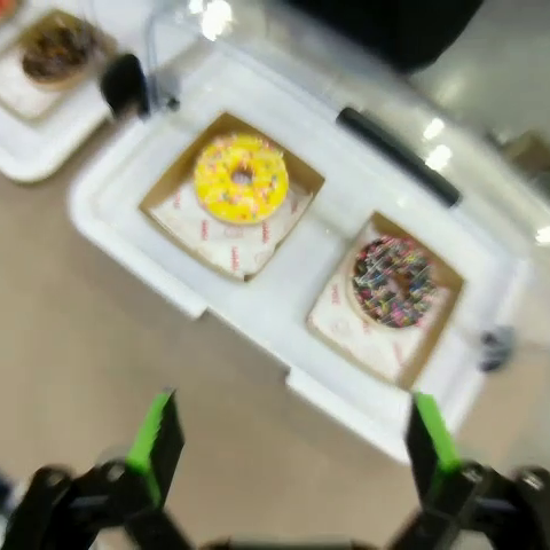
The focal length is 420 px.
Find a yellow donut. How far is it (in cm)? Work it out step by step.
Pixel: (242, 180)
Edge pixels: (195, 179), (288, 179)
Size in pixels = 288 - 195 = 93 px
True size ≈ 9.0 cm
Depth = focal length × true size / size in pixels = 420 × 9.0 / 93 = 40.6 cm
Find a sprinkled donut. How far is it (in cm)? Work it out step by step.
Pixel: (392, 287)
Edge pixels: (389, 327), (397, 239)
Size in pixels = √((397 - 389)² + (327 - 239)²) = 88 px
True size ≈ 8.8 cm
Depth = focal length × true size / size in pixels = 420 × 8.8 / 88 = 42.0 cm
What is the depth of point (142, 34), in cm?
42.4
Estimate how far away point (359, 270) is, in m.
0.40
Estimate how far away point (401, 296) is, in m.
0.40
